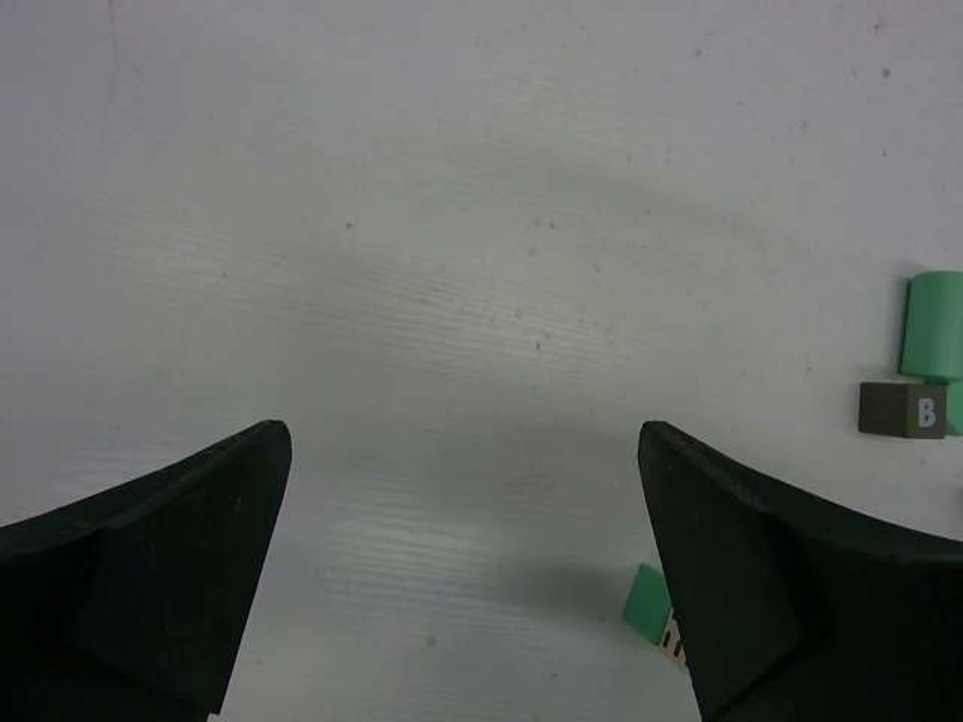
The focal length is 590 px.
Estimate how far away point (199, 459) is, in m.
0.116
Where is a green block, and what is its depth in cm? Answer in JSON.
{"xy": [647, 609], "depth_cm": 27.3}
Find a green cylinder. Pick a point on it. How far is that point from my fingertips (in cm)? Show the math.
Where the fingertips would meet: at (458, 462), depth ≈ 14.8 cm
Green cylinder: at (935, 316), depth ≈ 32.5 cm
Forward = object depth - fingertip depth = 32.5 - 14.8 = 17.7 cm
Right of the fingertips ≈ 25.7 cm
Down from the fingertips ≈ -5.2 cm
Straight-line distance = sqrt(forward^2 + right^2 + down^2) = sqrt(17.7^2 + 25.7^2 + (-5.2)^2) = 31.6 cm
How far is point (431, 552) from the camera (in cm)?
25.9
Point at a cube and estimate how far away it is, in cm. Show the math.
Location: (894, 409)
Opposite edges: (902, 436), (903, 384)
Apparent span = sqrt((903 - 902)^2 + (436 - 384)^2) = 52 px
True span ≈ 2.8 cm
Distance = focal length * true span / apparent span = 590 * 2.8 / 52 = 31.8 cm
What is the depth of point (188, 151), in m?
0.232
